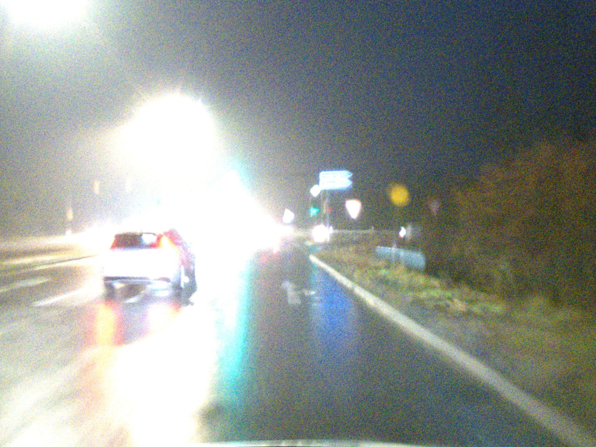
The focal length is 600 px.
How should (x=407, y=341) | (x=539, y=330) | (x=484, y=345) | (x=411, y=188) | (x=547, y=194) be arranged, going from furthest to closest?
(x=411, y=188), (x=547, y=194), (x=407, y=341), (x=539, y=330), (x=484, y=345)

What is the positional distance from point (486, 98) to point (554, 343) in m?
33.2

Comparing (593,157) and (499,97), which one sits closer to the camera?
(593,157)

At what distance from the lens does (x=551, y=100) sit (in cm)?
3686

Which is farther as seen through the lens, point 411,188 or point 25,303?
point 411,188

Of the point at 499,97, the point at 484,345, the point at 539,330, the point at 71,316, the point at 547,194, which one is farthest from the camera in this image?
the point at 499,97

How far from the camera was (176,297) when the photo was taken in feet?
41.0

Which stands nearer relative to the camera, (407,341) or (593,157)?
(407,341)

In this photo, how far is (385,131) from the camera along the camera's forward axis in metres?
48.2

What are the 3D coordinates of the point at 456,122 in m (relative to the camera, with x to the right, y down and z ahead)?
(10.48, -6.38, 40.15)

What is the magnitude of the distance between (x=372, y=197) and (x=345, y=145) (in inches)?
179

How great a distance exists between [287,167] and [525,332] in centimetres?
4187

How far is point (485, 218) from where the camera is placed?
50.9 ft

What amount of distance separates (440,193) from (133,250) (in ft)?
109

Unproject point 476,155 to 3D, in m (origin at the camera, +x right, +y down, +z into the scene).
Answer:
(11.65, -4.24, 39.48)

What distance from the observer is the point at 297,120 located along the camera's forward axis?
48239 millimetres

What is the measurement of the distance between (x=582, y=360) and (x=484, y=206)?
888cm

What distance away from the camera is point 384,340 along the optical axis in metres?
8.24

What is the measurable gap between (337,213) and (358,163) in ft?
13.8

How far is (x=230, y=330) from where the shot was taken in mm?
8870

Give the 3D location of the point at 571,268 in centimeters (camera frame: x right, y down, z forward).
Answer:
(625, 98, 1389)

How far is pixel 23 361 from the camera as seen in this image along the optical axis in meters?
6.81

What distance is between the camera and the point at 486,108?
1483 inches
